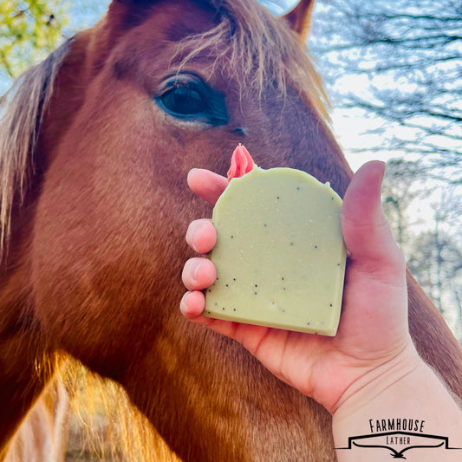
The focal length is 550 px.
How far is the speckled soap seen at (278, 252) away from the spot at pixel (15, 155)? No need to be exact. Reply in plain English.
The speckled soap seen at (278, 252) and the spot at pixel (15, 155) are 211 millimeters apart.
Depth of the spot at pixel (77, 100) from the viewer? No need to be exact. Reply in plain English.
The spot at pixel (77, 100) is at a depth of 373 millimeters.
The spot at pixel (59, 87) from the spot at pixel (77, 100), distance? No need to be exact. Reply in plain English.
The segment joining the spot at pixel (59, 87) and the spot at pixel (77, 100) has a length of 18 millimeters.
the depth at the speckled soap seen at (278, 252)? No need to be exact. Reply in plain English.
The speckled soap seen at (278, 252) sits 259 millimeters from the camera.
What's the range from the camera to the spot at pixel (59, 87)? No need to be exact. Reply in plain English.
From where the picture was taken, the spot at pixel (59, 87) is about 378 millimeters away.
